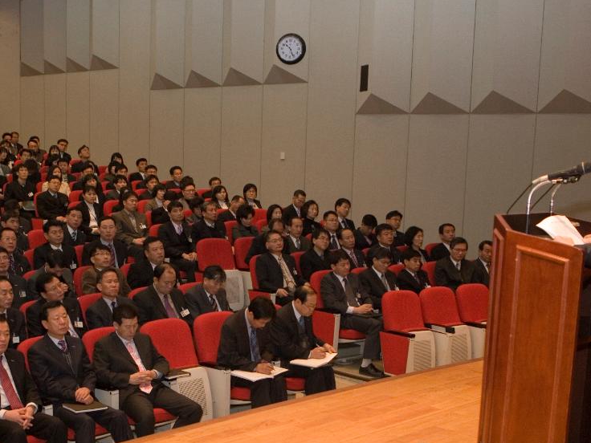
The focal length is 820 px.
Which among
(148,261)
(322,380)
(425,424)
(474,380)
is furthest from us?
(148,261)

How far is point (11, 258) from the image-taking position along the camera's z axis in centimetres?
628

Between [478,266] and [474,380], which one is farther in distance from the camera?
[478,266]

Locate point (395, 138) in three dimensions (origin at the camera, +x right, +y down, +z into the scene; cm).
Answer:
(112, -93, 948)

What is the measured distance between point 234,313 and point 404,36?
5.26 meters

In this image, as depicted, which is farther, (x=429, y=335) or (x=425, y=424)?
(x=429, y=335)

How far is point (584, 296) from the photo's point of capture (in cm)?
231

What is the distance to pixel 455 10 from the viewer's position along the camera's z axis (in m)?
8.81

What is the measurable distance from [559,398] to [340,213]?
6657 millimetres

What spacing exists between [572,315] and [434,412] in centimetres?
143

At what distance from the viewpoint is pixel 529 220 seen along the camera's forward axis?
252 centimetres

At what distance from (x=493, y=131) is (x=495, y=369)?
6.65m

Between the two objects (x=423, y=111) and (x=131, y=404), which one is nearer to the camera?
(x=131, y=404)

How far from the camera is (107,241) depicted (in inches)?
280

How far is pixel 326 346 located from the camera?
5027 millimetres

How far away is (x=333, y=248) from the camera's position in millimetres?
8320

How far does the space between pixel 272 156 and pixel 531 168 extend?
11.3 feet

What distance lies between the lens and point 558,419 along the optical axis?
2.22m

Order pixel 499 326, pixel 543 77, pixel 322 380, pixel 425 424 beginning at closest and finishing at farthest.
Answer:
pixel 499 326
pixel 425 424
pixel 322 380
pixel 543 77

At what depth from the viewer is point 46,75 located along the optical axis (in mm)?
13782

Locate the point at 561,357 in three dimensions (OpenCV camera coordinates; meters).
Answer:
(0.69, 0.36, 2.21)

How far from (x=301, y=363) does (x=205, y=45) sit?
24.6ft

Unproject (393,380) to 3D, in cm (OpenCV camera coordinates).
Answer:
(47, 77, 401)
